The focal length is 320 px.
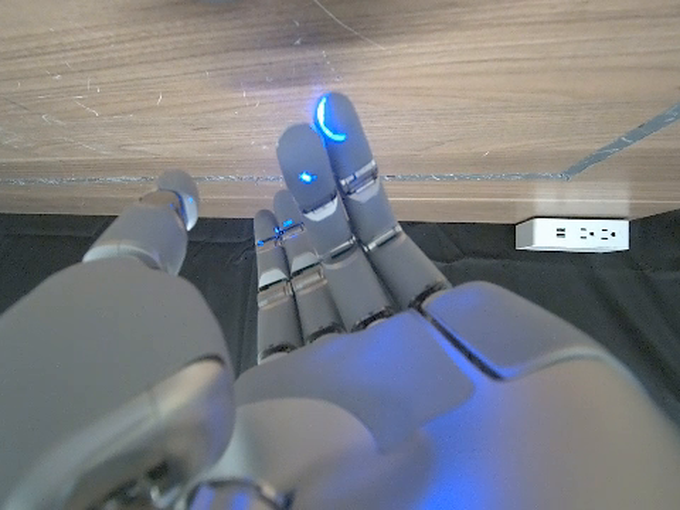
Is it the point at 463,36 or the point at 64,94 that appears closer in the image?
the point at 463,36

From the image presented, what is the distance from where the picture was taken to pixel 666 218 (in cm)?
54.4

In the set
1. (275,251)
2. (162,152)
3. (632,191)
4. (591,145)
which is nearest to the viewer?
(275,251)

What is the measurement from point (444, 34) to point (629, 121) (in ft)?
0.561

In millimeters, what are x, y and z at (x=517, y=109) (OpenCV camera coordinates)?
(122, -92, 232)

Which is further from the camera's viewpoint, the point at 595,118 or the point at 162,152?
the point at 162,152

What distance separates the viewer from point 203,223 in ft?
2.225

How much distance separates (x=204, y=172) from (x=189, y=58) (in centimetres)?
21.2

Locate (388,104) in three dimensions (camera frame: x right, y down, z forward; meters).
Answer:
(0.033, -0.097, 0.228)

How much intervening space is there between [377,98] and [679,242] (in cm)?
60.2

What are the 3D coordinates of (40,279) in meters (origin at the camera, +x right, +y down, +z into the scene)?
(-0.741, 0.056, 0.725)

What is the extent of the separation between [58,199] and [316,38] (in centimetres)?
63.3

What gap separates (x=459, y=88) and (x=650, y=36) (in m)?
0.085

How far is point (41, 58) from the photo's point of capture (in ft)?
0.604

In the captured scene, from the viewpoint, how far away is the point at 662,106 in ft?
0.740

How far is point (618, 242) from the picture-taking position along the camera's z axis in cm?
53.6

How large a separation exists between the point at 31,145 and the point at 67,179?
0.135 meters

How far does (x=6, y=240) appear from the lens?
0.755 meters

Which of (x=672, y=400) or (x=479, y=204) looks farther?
(x=672, y=400)

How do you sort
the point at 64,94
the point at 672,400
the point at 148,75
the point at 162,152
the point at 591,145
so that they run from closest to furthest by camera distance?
the point at 148,75 < the point at 64,94 < the point at 591,145 < the point at 162,152 < the point at 672,400

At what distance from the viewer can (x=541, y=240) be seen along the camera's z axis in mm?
543

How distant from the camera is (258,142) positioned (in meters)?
0.295

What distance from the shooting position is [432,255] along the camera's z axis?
0.623 m
